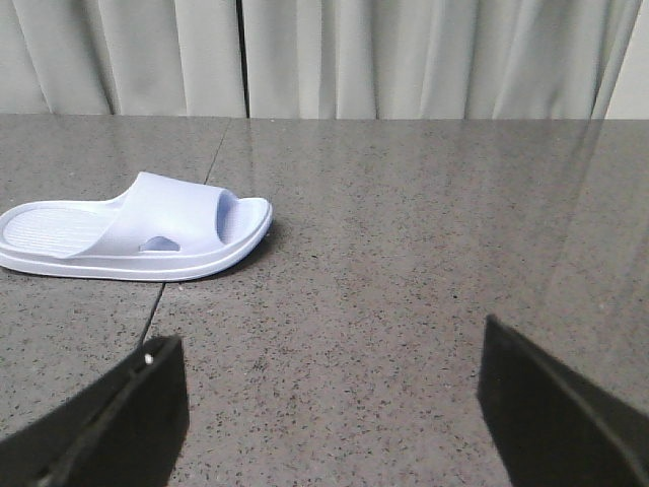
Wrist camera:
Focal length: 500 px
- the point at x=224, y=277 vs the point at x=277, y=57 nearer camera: point at x=224, y=277
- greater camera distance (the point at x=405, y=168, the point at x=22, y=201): point at x=405, y=168
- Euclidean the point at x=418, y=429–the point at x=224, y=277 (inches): 7.9
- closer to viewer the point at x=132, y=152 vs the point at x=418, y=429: point at x=418, y=429
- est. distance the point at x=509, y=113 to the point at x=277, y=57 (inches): 14.1
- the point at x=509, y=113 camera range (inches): 29.9
